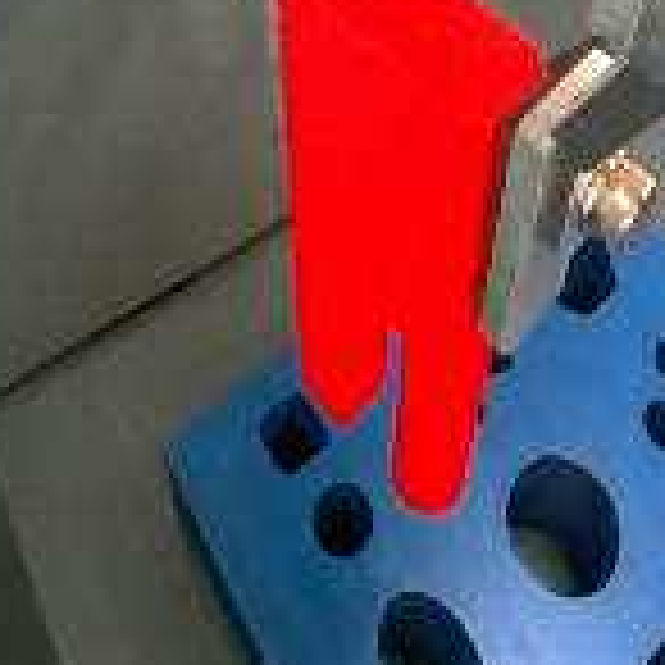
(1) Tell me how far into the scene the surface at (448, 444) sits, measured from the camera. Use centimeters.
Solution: 17.1 cm
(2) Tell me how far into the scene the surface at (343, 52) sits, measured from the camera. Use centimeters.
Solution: 12.7 cm
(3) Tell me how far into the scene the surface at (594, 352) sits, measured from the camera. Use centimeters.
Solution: 29.9 cm
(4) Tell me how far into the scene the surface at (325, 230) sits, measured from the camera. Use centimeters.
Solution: 16.0 cm
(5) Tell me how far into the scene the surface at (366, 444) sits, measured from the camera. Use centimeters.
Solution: 27.5 cm
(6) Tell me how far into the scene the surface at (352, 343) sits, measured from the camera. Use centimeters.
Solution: 17.8 cm
